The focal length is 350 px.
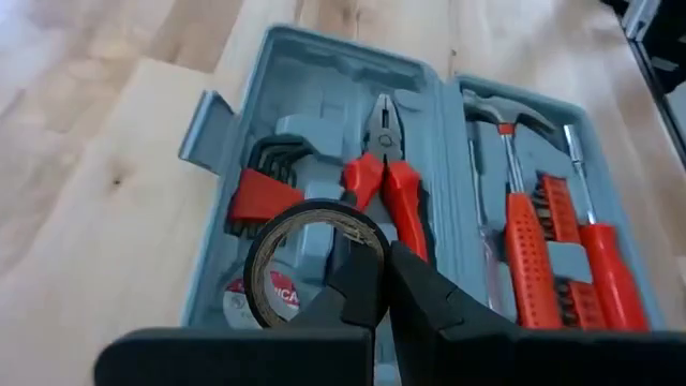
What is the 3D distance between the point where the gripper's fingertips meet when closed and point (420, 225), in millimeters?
91

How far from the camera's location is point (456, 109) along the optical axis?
238 millimetres

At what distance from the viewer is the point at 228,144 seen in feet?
0.663

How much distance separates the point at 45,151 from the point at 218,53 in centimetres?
11.8

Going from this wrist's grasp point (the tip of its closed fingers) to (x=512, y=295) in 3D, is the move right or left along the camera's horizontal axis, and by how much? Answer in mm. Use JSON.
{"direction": "right", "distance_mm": 80}

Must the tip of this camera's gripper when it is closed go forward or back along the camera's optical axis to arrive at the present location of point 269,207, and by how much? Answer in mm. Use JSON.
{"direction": "forward", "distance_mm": 83}

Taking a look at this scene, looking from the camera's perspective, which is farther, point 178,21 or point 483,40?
point 483,40

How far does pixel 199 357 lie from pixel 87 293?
166 millimetres

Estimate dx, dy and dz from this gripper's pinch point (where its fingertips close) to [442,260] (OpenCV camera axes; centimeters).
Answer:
(4.1, 1.5, 7.5)

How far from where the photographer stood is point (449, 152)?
0.219 meters

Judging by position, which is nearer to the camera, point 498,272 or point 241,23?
point 498,272

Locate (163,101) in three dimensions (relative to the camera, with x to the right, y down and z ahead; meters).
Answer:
(-0.114, -0.059, 0.215)

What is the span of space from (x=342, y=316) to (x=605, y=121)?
0.361 meters

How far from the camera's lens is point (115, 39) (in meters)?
0.227

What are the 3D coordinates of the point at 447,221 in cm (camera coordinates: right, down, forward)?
(5.7, 1.4, 19.4)

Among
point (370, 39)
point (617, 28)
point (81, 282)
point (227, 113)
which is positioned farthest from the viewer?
point (617, 28)

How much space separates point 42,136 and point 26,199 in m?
0.038

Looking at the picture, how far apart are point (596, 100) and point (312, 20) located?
0.276 m

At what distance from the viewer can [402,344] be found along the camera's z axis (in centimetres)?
7.7

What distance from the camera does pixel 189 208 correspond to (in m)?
0.190

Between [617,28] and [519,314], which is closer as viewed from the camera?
[519,314]

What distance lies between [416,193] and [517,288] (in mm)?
75

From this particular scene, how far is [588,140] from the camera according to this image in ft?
0.834

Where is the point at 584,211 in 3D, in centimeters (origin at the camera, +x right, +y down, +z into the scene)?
(15.9, 1.1, 22.8)

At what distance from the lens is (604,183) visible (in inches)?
9.35

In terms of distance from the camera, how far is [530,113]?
25.0cm

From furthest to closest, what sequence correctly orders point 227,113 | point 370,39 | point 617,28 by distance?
point 617,28 → point 370,39 → point 227,113
